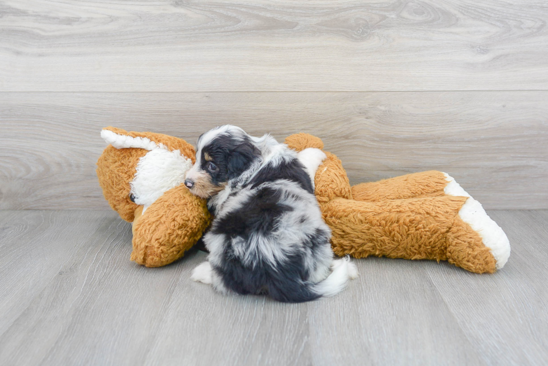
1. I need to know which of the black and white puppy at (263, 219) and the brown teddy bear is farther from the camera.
The brown teddy bear is further.
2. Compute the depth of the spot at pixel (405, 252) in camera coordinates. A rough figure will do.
It's 0.83 m away.
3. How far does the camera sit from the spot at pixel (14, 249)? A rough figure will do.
Estimated at 0.89 m.
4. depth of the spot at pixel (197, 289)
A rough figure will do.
Looks like 0.77 m.
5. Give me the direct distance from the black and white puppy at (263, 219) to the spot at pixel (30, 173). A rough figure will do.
Straight line: 0.55 m.
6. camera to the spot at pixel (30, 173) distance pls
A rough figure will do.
I'd say 1.02 m.
